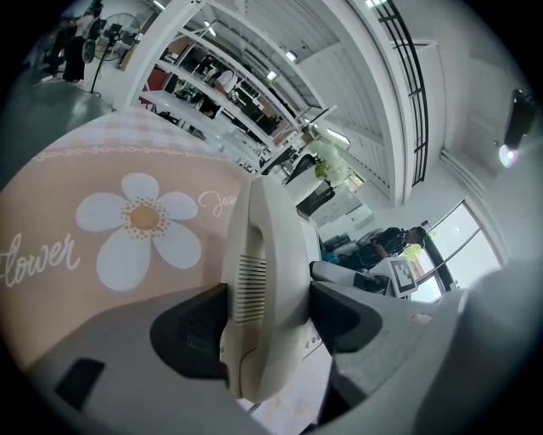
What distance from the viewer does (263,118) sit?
185.5 centimetres

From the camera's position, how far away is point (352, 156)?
394.2cm

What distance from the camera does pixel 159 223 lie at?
0.146 metres

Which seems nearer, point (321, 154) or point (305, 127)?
point (321, 154)

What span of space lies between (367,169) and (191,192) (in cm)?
492.2

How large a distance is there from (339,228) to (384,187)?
188.2 centimetres

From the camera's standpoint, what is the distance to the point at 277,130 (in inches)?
80.03

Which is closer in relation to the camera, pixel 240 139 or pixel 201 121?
pixel 201 121

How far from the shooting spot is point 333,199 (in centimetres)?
372.7

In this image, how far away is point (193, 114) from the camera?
49.91 inches

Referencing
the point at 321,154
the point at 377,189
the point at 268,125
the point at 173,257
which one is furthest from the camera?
the point at 377,189

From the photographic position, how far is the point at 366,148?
8.956 ft

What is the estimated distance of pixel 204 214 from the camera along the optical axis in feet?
0.703

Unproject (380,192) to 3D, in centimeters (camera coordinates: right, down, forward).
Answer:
(326.6, -77.8, 304.9)

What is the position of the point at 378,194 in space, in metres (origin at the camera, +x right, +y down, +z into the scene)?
(3.216, -0.727, 3.075)

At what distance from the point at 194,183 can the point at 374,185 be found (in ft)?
15.102

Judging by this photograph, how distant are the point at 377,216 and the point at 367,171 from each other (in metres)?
1.583

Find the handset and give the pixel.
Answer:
(260, 254)
